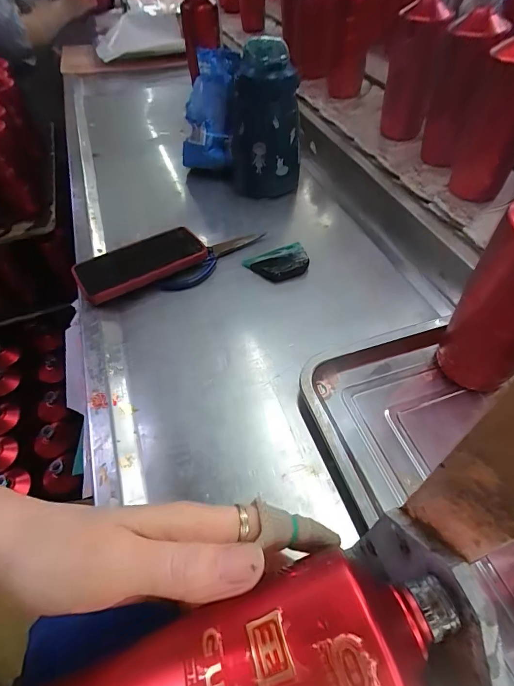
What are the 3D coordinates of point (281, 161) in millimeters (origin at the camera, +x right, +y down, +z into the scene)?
(40, -297, 636)

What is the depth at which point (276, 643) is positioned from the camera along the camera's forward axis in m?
0.162

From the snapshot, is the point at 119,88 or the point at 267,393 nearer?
the point at 267,393

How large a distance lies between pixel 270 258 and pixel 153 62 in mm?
1012

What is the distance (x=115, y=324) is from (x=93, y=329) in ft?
0.082

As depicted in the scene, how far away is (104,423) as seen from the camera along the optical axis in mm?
383

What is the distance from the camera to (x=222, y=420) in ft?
1.256

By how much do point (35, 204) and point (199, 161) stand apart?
0.398 metres

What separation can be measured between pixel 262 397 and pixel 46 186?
3.665 ft

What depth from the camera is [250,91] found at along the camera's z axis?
1.957 feet

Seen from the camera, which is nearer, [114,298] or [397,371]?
[397,371]

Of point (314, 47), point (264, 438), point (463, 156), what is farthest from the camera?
point (314, 47)

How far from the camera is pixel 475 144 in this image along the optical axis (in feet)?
1.872

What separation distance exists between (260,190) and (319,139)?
22.4cm

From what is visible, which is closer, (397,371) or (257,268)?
(397,371)

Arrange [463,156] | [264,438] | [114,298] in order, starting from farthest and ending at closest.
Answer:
[463,156], [114,298], [264,438]

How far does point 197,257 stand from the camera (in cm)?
52.3

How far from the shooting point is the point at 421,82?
0.665 m

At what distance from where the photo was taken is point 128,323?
1.571 ft

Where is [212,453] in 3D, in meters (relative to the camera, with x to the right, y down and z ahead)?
(-0.042, 0.104, 0.363)

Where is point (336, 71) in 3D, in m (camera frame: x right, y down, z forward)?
(0.199, -0.681, 0.978)

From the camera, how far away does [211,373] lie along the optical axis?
1.373 feet

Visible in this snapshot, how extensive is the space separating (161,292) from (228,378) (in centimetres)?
17.2
